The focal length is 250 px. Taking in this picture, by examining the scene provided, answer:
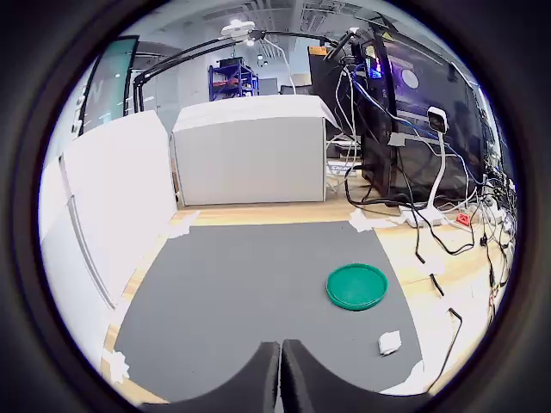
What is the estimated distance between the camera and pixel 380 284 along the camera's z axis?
288mm

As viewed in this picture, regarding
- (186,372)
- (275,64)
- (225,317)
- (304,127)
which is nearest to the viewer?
(186,372)

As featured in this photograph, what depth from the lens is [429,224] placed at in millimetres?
400

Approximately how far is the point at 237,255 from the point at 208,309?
0.120m

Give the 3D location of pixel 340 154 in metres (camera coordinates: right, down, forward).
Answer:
(0.231, -0.219, 0.862)

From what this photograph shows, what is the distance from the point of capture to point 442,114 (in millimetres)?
316

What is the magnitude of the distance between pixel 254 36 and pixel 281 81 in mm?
5412

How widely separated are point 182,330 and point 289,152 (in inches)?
15.62

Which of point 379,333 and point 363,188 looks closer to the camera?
point 379,333

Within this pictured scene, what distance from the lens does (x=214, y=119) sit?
1.548 feet

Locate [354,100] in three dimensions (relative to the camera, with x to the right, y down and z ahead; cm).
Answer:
(20.5, -30.6, 55.5)

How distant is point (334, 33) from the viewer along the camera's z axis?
324.1 cm

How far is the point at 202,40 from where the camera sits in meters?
3.281

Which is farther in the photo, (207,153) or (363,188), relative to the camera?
(363,188)

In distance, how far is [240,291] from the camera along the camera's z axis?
31.0 centimetres

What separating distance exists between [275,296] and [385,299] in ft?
0.476

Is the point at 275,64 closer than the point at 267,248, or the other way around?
the point at 267,248

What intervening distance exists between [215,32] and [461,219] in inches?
207.67

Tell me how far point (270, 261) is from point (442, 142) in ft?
1.463

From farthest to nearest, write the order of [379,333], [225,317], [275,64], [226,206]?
1. [275,64]
2. [226,206]
3. [225,317]
4. [379,333]

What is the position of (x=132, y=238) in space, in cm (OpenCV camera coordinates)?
(-25.7, 4.5, 34.8)

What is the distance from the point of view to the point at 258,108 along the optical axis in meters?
0.471

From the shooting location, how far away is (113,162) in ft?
0.929
